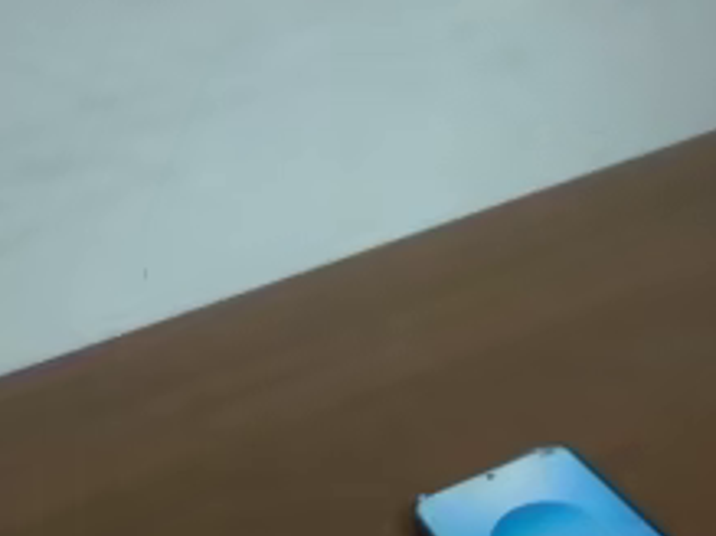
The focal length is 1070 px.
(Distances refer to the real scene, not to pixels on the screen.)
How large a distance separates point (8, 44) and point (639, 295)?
1.230 feet

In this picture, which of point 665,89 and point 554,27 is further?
point 665,89

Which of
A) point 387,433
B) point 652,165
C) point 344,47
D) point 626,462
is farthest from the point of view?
point 652,165

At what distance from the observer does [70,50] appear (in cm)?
58.4

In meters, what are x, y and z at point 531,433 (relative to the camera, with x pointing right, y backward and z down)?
(0.078, -0.510, 0.075)

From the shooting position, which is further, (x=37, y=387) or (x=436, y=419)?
(x=37, y=387)

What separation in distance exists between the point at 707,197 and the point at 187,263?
329 mm

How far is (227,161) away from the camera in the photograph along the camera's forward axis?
0.646m

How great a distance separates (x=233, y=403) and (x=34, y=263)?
15.4 cm

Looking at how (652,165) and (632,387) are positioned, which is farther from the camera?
(652,165)

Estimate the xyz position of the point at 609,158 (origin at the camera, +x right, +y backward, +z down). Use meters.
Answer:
(0.172, -0.760, -0.077)

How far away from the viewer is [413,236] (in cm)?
71.6

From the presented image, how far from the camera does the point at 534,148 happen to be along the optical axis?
2.401 feet

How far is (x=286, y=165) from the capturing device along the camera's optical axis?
66.2 centimetres

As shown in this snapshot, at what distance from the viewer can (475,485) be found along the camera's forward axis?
46.7cm

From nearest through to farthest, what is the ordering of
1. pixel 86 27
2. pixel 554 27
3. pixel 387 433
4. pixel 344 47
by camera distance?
pixel 387 433
pixel 86 27
pixel 344 47
pixel 554 27

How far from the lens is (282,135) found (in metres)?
0.655

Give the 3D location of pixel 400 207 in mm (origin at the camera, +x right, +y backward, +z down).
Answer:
(26, -706, -40)

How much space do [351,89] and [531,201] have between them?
0.154 meters

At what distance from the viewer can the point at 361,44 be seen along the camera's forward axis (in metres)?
0.655

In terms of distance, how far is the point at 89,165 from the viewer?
611 mm

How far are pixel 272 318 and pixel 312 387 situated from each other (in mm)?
85

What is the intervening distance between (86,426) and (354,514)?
6.91 inches
